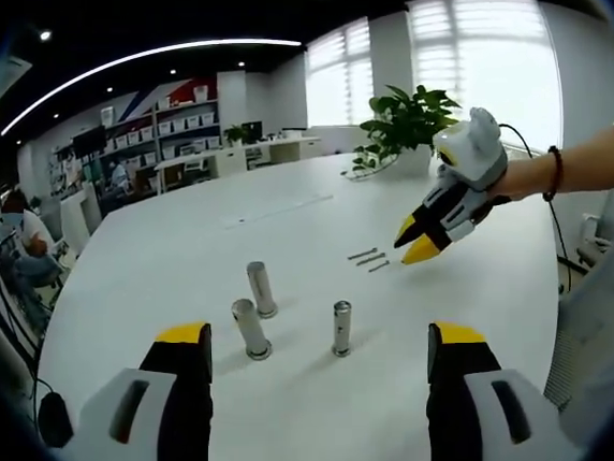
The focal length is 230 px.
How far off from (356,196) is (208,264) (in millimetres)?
421

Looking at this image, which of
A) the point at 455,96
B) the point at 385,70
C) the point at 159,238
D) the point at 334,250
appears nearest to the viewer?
the point at 334,250

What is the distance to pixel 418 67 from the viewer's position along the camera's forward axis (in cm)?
195.9

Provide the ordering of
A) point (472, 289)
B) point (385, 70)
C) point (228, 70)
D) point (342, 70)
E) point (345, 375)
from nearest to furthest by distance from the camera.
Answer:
point (345, 375), point (472, 289), point (385, 70), point (342, 70), point (228, 70)

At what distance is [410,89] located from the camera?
7.049ft

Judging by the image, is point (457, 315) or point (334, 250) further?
point (334, 250)

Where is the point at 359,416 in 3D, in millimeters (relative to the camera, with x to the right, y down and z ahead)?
(40, 148, 132)

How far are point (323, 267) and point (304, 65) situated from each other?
15.797 feet

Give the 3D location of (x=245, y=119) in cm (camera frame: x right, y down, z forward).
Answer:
(-152.0, -267.6, 491.6)

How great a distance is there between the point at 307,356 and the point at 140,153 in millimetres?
5454

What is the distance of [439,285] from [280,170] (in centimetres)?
88.5

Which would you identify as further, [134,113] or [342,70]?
[134,113]

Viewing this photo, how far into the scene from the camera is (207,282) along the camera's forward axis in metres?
0.307

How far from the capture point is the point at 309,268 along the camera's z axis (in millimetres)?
327

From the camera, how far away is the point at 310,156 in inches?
134.44

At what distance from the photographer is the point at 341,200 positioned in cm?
57.8

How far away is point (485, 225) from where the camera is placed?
0.395 m

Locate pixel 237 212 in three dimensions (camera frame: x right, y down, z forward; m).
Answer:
(-0.177, -0.046, 0.561)

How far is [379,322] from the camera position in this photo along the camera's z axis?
0.732 ft

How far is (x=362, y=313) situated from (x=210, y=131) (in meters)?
5.406

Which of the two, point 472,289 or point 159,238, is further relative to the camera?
point 159,238

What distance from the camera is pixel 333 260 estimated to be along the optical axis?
340mm

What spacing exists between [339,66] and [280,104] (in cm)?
217.7
